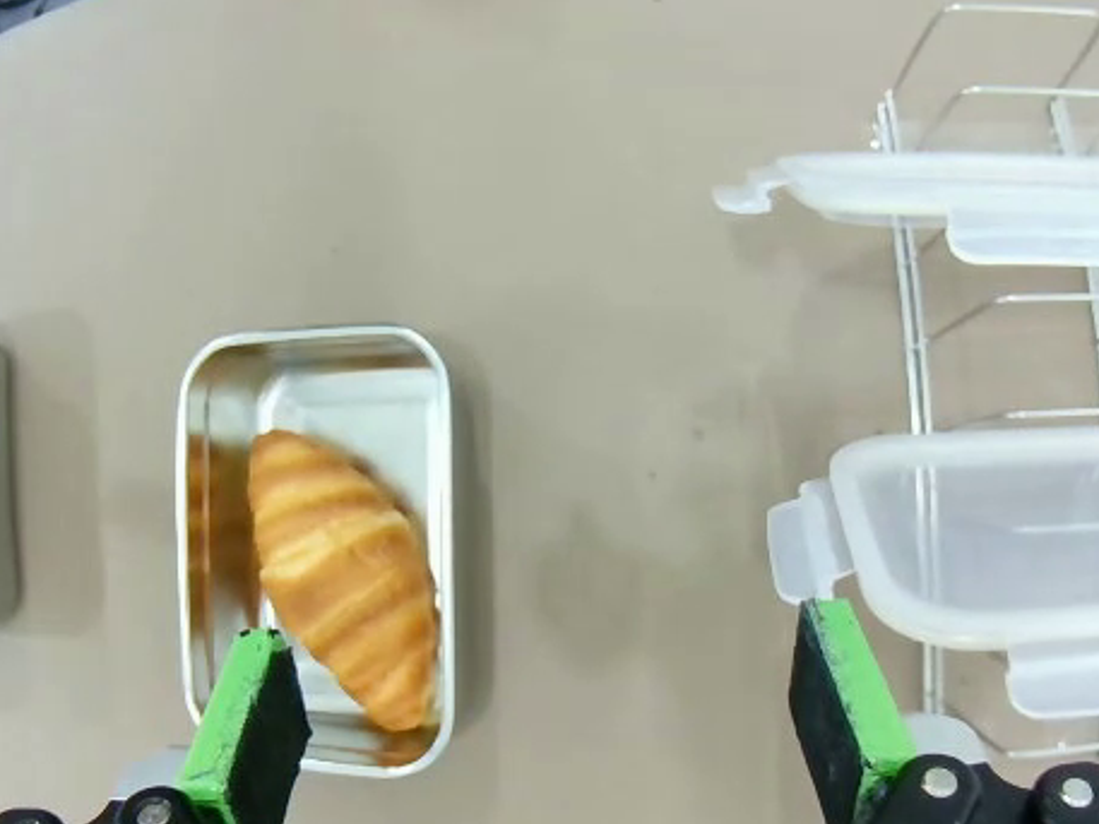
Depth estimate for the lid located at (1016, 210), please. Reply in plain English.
Along the camera's viewing axis, the lid located at (1016, 210) is 7.7 inches out.

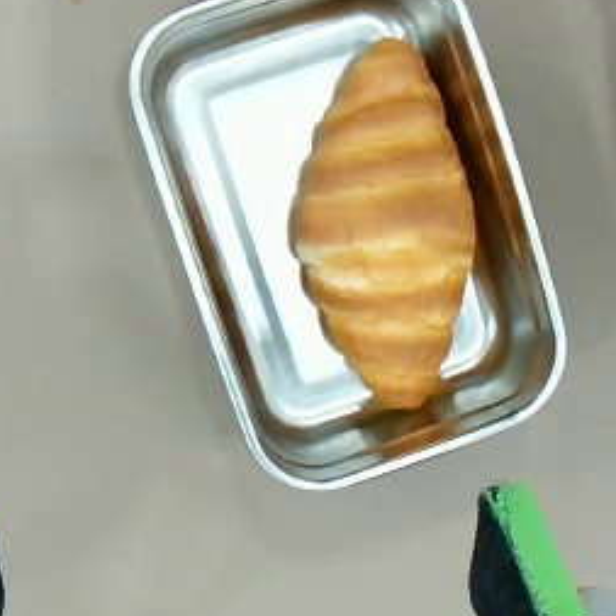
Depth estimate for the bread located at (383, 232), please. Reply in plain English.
Along the camera's viewing axis, the bread located at (383, 232) is 12.7 inches out.

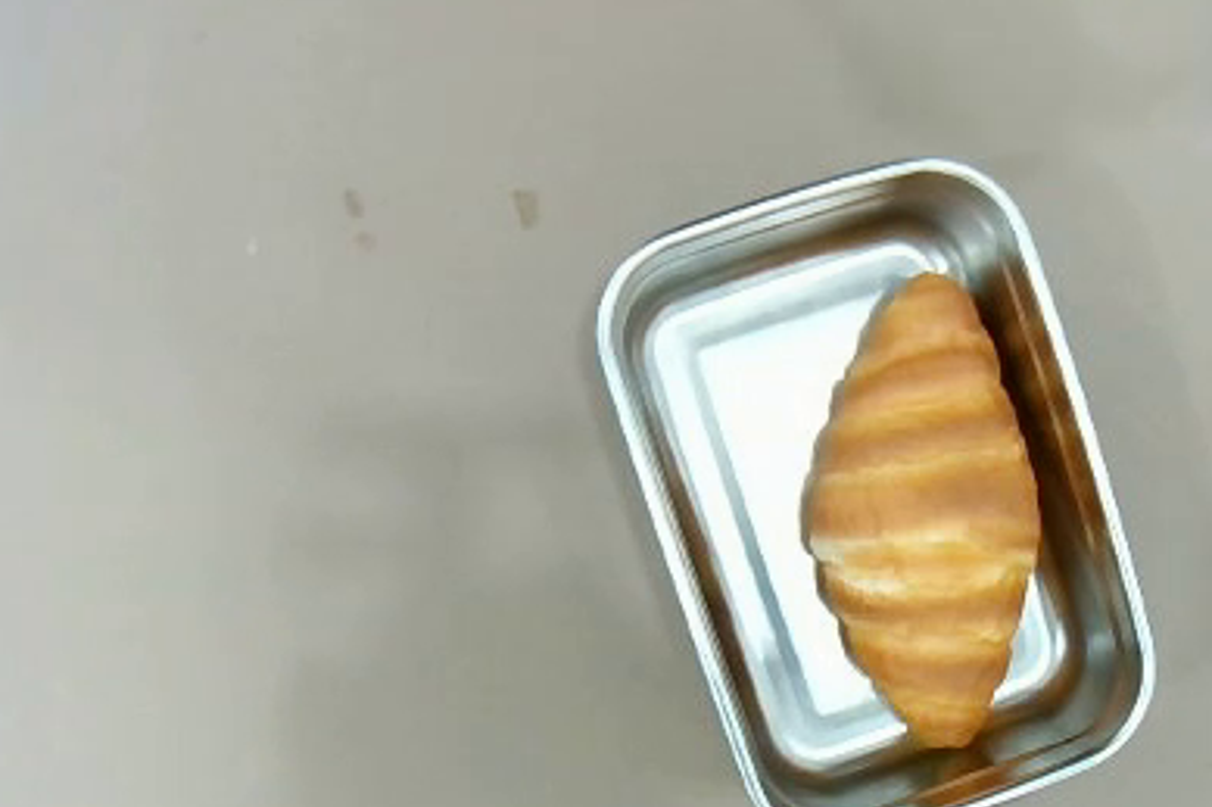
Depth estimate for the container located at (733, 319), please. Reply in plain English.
Along the camera's viewing axis, the container located at (733, 319) is 14.0 inches out.

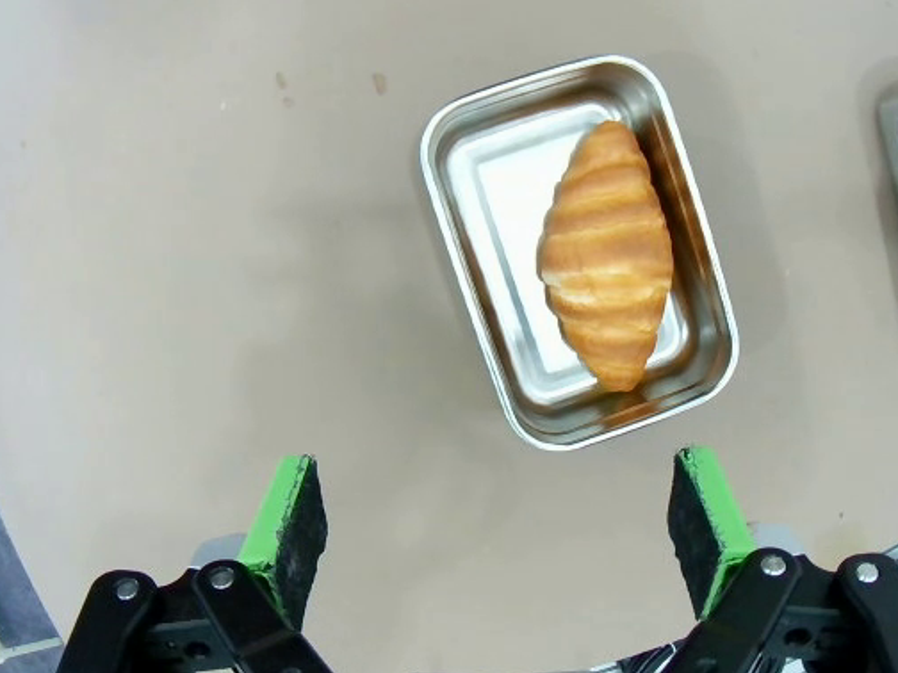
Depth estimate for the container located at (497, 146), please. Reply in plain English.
Along the camera's viewing axis, the container located at (497, 146) is 14.0 inches out.

